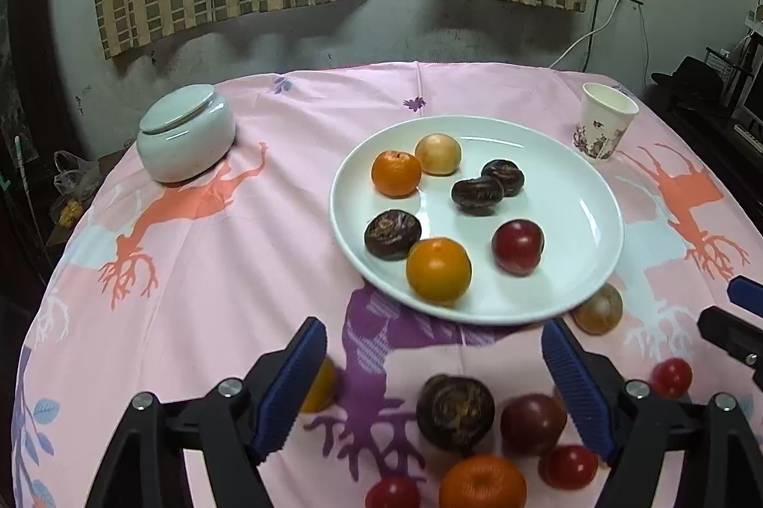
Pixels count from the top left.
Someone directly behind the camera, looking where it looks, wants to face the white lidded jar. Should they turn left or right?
left
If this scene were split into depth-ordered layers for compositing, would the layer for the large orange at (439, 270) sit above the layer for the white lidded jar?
yes
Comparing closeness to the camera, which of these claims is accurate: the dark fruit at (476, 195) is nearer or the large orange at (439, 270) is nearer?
the large orange is nearer
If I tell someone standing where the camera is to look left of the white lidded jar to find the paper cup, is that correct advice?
no
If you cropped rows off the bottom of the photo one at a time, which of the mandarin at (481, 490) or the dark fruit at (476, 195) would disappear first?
the mandarin
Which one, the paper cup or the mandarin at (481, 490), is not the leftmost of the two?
the paper cup
